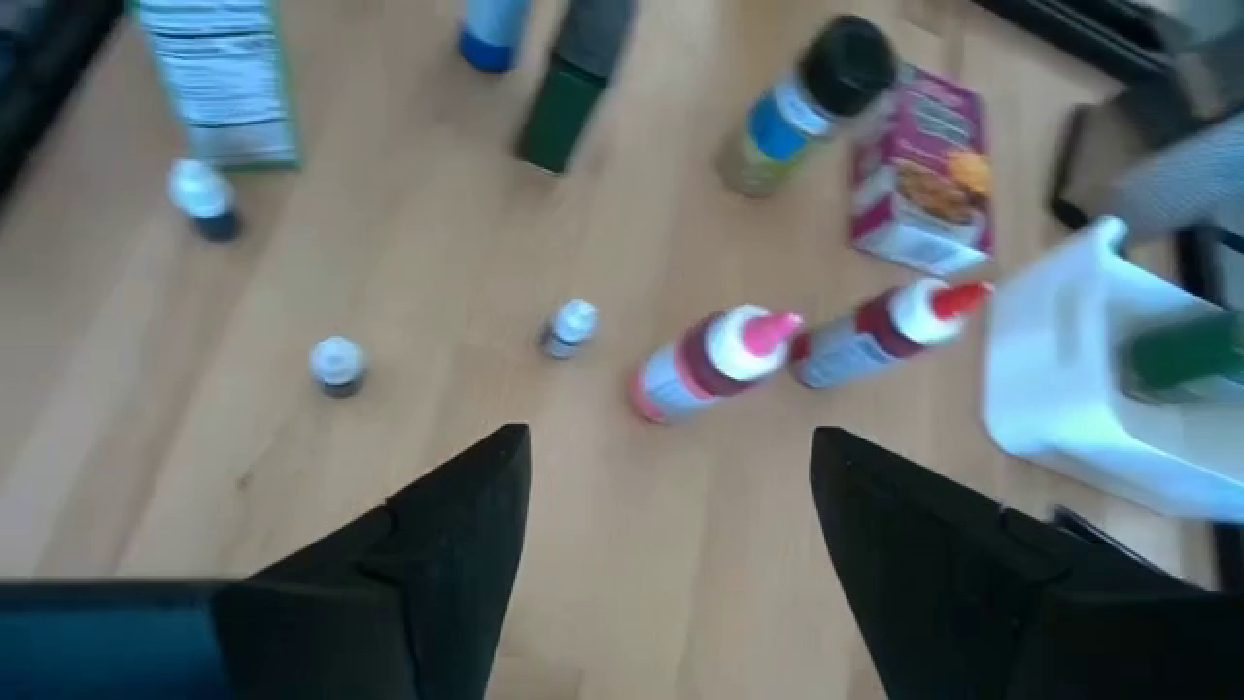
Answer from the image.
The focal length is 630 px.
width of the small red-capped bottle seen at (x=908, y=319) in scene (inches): 1.3
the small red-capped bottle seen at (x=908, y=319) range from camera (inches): 11.2
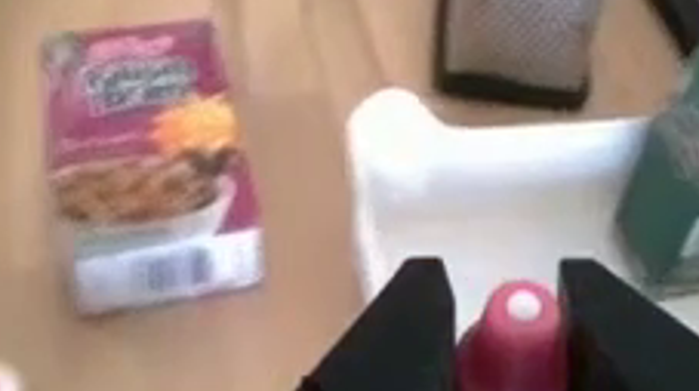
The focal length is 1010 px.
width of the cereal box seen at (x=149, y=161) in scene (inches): 2.9
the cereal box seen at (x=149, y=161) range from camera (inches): 15.5
